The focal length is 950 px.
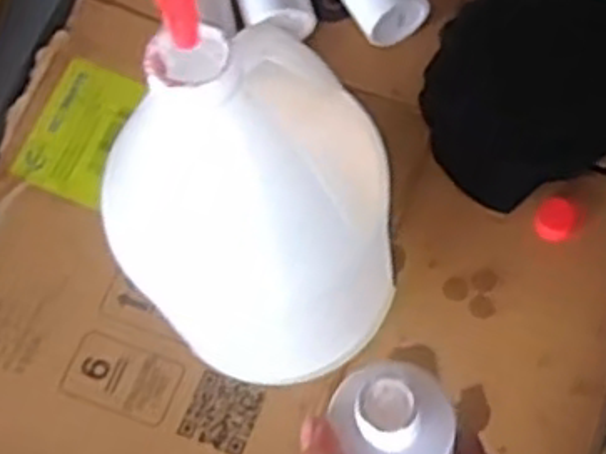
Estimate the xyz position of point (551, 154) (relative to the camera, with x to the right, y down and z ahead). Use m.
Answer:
(0.178, -0.052, 0.669)

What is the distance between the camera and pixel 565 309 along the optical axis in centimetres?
63.0

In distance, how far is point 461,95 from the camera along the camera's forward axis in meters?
0.676

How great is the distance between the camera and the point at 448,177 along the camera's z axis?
2.188ft

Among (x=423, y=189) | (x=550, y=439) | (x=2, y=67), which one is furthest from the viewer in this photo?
(x=2, y=67)

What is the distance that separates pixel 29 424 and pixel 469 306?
29.5 centimetres

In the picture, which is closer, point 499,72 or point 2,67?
point 499,72

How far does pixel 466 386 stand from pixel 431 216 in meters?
0.120

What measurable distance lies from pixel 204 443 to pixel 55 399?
3.99 inches

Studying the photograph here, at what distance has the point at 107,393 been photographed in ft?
2.094

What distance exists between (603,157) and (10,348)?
1.402 ft

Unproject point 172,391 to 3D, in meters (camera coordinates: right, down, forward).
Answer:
(-0.084, 0.107, 0.636)

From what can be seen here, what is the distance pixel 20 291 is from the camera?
66.5 centimetres

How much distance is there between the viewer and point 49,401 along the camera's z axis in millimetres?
636

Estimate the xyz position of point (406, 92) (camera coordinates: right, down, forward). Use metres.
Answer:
(0.075, -0.097, 0.685)

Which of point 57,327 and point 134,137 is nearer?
point 134,137

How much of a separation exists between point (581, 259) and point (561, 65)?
14.3 cm

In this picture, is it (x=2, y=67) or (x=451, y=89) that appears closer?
(x=451, y=89)

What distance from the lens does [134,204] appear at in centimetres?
46.2

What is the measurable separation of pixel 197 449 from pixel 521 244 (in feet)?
0.832

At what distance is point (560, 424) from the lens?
0.604 m

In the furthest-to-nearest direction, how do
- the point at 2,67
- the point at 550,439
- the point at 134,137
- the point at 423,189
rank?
the point at 2,67
the point at 423,189
the point at 550,439
the point at 134,137

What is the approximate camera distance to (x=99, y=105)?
2.304ft
